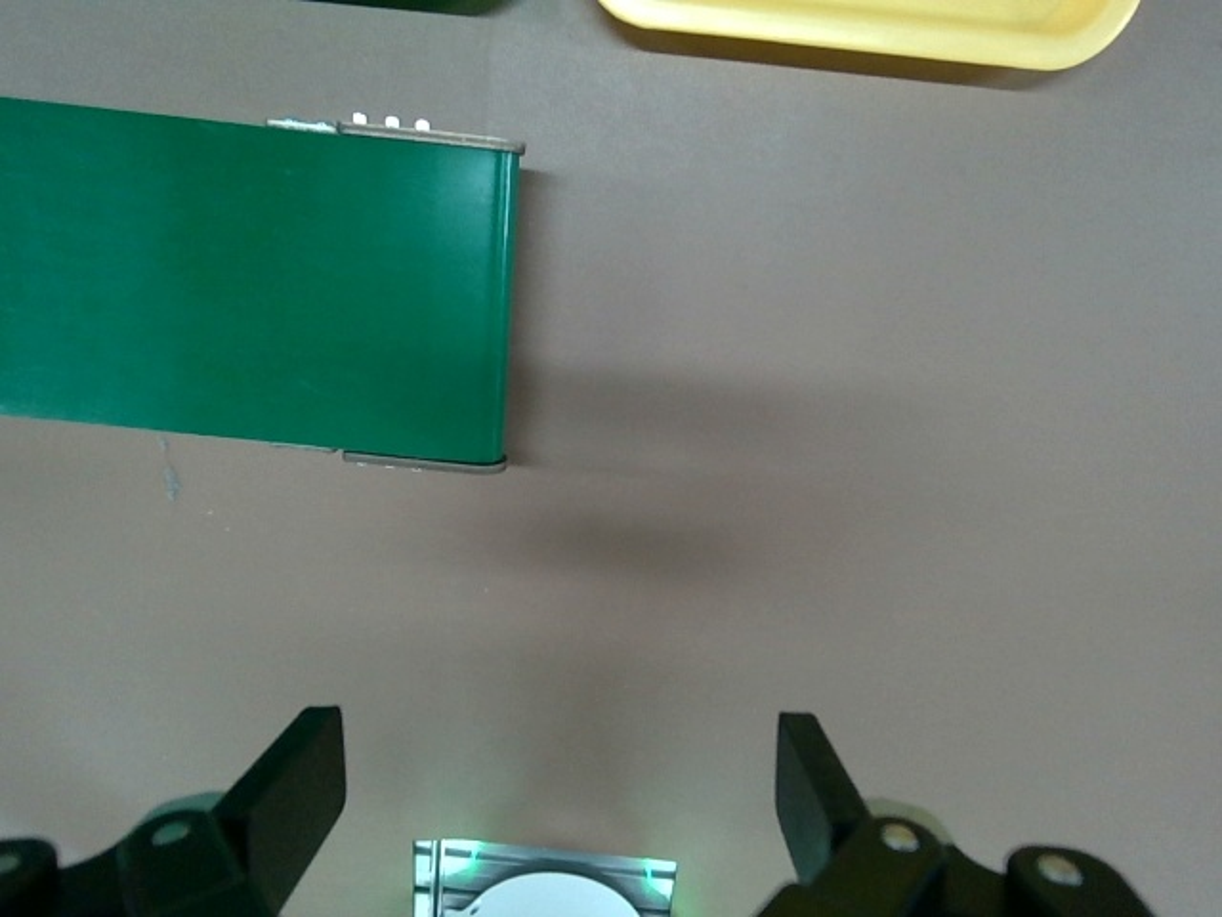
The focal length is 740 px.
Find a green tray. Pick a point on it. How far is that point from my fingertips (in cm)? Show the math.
Where the fingertips would meet: at (567, 730), depth ≈ 16.4 cm
Green tray: at (298, 287), depth ≈ 35.0 cm
Forward = object depth - fingertip depth = 35.0 - 16.4 = 18.6 cm
Right of the fingertips ≈ -14.0 cm
Down from the fingertips ≈ -14.3 cm
Straight-line distance = sqrt(forward^2 + right^2 + down^2) = sqrt(18.6^2 + (-14.0)^2 + (-14.3)^2) = 27.3 cm
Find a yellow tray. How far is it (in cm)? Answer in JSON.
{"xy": [999, 33], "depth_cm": 35.4}
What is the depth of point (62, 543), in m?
0.474
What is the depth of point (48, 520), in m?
0.468
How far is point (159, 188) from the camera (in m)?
0.336
